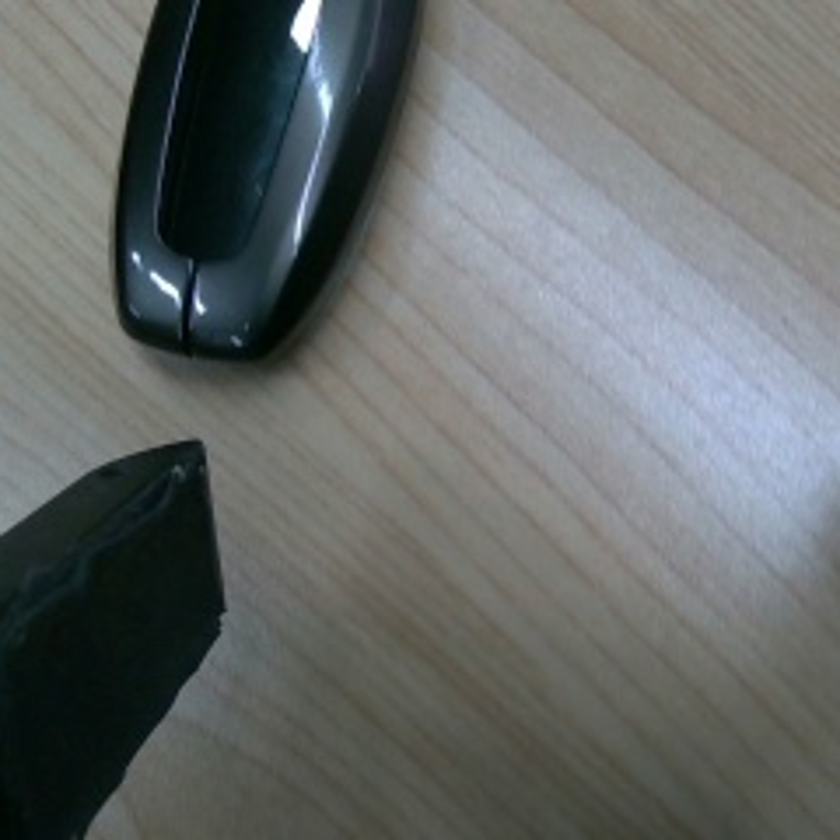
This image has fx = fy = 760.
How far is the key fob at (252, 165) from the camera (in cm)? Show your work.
True size ~ 3.7 cm
Edges: (126, 133), (370, 195)
Size in the image = sqrt((370 - 126)**2 + (195 - 133)**2) = 252 px
Distance from the camera = focal length * true size / size in the image = 760 * 3.7 / 252 = 11.2 cm
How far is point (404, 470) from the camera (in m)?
0.119
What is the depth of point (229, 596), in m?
0.117
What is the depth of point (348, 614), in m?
0.115
